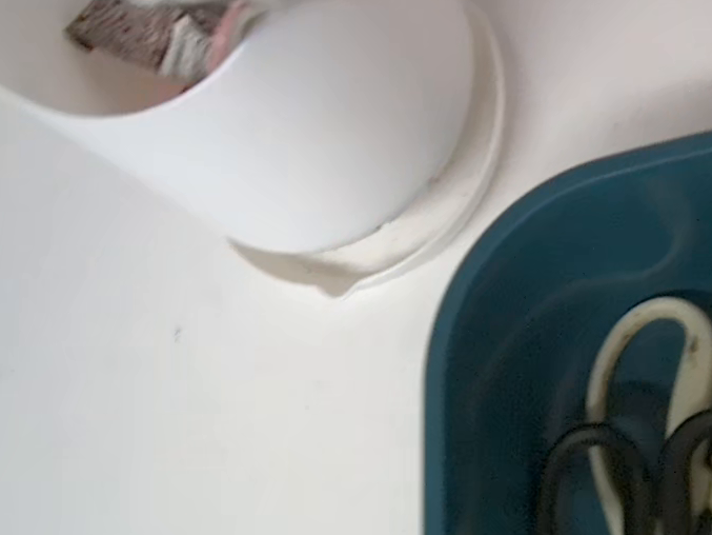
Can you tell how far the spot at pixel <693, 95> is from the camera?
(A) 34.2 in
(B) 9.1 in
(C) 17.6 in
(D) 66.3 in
(B)
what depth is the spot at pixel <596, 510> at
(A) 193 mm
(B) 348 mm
(A)
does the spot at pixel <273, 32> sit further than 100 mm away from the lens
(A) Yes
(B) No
(A)
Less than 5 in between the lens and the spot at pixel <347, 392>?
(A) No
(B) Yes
(A)
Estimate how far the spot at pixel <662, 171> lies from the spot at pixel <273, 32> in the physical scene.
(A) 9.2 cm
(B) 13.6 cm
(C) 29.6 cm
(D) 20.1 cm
(A)
